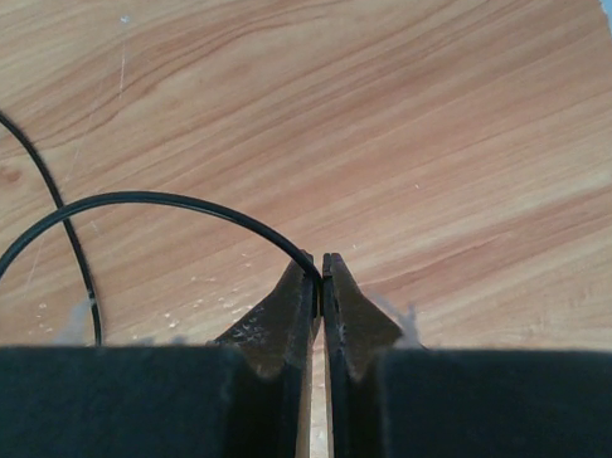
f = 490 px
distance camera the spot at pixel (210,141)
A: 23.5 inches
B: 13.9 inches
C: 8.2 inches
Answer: C: 8.2 inches
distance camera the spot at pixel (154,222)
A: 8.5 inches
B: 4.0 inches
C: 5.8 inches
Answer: A: 8.5 inches
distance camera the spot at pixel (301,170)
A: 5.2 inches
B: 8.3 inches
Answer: B: 8.3 inches
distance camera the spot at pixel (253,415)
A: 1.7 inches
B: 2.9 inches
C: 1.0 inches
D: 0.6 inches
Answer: A: 1.7 inches
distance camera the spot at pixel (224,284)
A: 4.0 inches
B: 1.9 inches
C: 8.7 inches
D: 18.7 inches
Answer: C: 8.7 inches
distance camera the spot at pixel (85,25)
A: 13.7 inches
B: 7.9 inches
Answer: B: 7.9 inches
